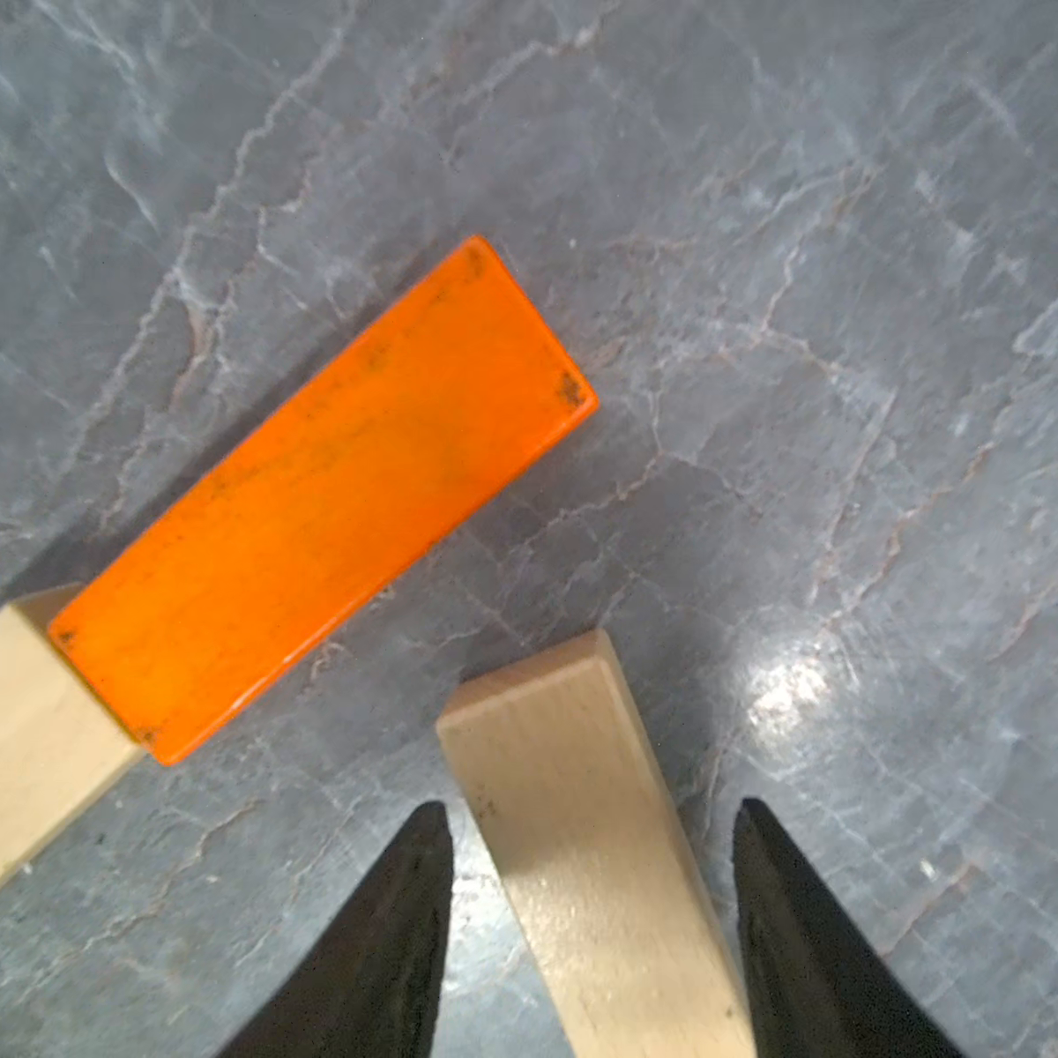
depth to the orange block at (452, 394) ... 0.09m.
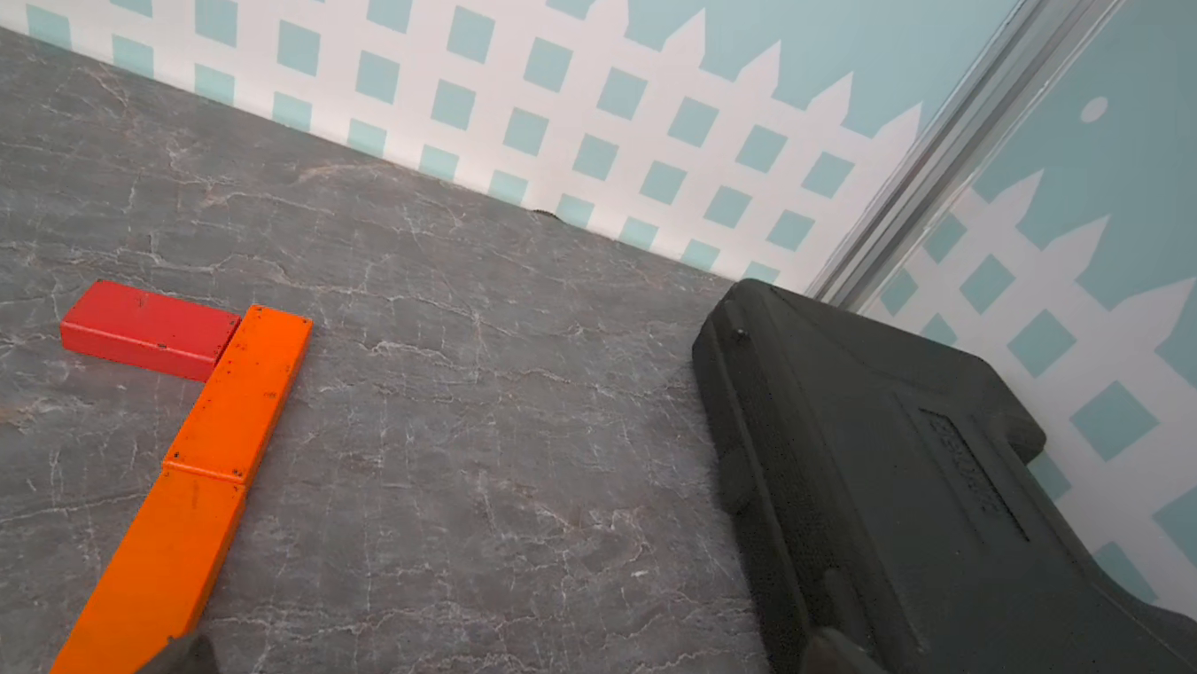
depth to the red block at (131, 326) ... 0.25m.
